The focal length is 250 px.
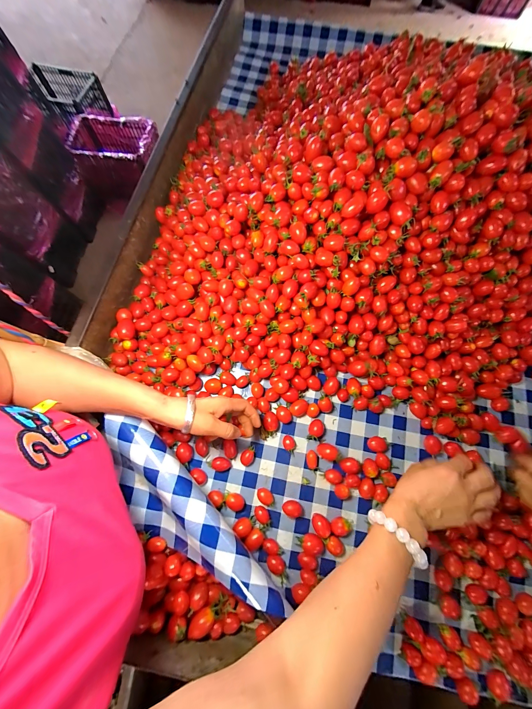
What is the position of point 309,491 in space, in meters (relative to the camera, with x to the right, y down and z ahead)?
(0.073, 0.232, 0.417)

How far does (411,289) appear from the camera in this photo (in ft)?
1.391

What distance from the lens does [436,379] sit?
436 mm

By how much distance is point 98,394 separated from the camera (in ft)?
1.048

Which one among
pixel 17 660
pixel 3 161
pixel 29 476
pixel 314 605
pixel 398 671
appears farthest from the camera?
pixel 3 161

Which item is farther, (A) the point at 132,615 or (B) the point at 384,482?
(B) the point at 384,482

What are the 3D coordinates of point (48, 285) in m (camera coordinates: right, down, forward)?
(-1.131, -0.361, 1.280)

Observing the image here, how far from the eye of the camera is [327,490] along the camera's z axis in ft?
1.371

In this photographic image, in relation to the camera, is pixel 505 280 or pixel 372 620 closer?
pixel 372 620

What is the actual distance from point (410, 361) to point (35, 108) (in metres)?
2.190

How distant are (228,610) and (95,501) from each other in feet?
0.861

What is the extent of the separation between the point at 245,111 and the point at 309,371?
0.728 meters

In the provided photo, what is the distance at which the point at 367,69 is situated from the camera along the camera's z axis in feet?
1.697

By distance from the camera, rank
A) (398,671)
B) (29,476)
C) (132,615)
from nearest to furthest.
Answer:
1. (29,476)
2. (132,615)
3. (398,671)

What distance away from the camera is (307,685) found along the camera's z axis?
21.1 cm

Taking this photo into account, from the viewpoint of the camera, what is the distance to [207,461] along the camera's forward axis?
1.366ft

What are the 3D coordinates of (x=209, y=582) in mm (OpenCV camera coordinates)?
(-84, 341, 368)

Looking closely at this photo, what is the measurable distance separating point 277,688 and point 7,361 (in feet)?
1.414

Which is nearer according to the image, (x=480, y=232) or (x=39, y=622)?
(x=39, y=622)

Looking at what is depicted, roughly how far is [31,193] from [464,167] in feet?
6.304

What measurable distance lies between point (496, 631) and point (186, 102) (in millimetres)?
1122

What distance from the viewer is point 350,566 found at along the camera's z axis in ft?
0.937

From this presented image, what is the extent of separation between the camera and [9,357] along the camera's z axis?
300mm
